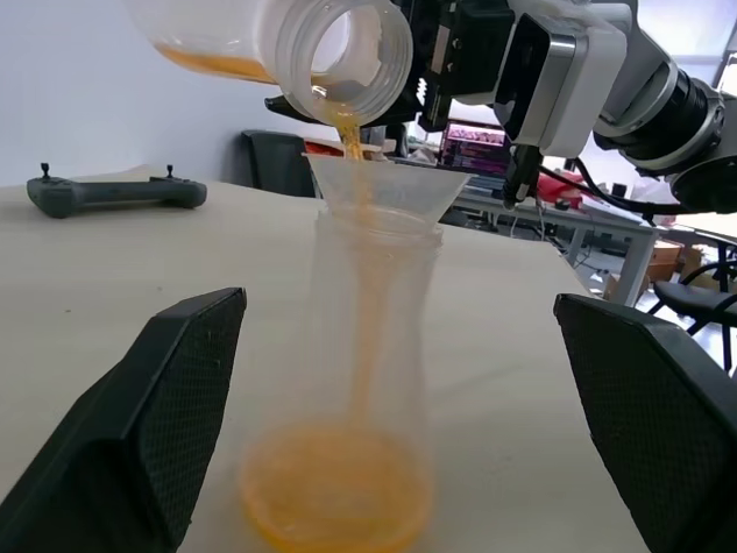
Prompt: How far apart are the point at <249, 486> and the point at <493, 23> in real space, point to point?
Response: 0.222 metres

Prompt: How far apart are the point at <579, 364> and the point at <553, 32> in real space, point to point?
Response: 0.148 metres

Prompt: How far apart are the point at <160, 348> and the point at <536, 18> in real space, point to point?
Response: 0.197 metres

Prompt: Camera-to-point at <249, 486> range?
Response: 0.203 metres

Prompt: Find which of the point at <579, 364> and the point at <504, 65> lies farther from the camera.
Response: the point at <504, 65>

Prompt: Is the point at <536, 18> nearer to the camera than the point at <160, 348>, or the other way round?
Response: the point at <160, 348>

